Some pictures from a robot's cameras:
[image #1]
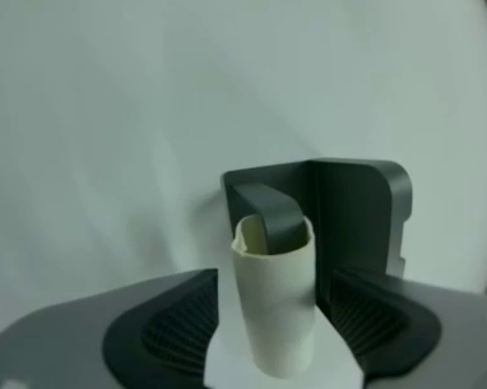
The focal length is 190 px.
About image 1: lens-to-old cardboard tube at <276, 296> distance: 3.1 inches
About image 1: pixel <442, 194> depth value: 6.8 inches
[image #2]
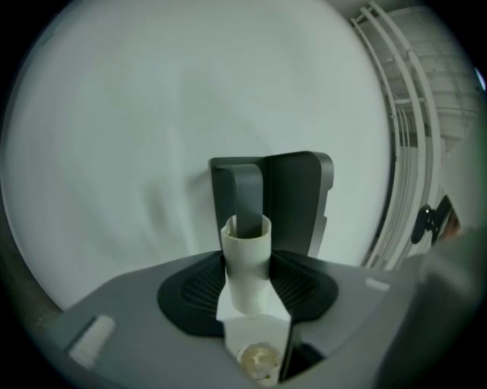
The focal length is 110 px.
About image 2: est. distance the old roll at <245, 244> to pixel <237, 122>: 5.2 inches
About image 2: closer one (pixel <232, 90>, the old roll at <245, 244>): The old roll at <245, 244>
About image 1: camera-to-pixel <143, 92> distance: 4.9 inches
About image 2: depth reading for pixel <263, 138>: 5.4 inches
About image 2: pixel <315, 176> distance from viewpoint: 3.3 inches
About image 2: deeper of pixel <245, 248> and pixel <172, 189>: Pixel <172, 189>
